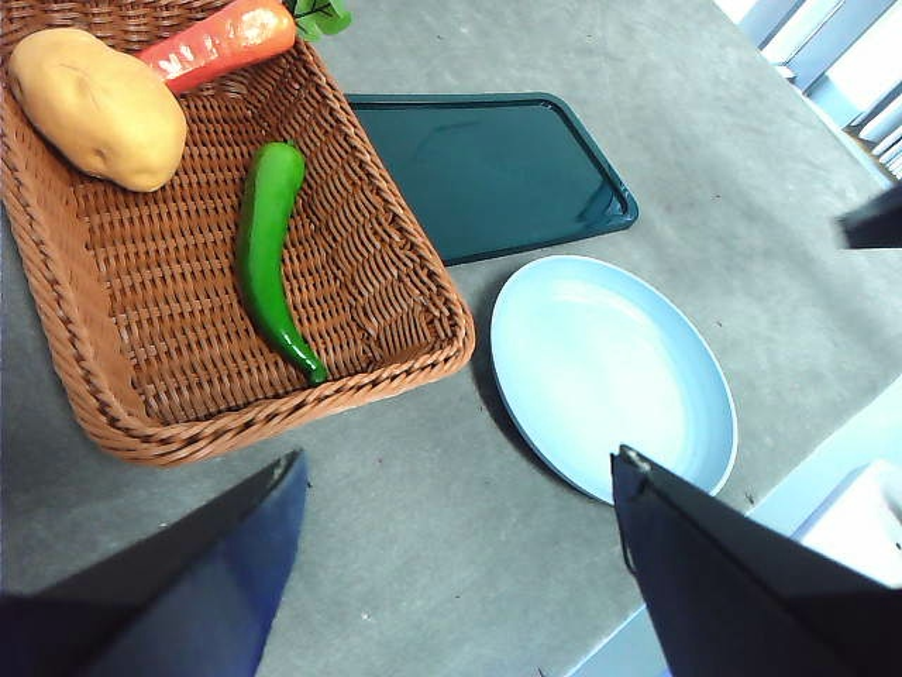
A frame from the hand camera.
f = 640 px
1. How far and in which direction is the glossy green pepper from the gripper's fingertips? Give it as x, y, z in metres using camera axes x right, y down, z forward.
[-0.109, -0.075, 0.223]
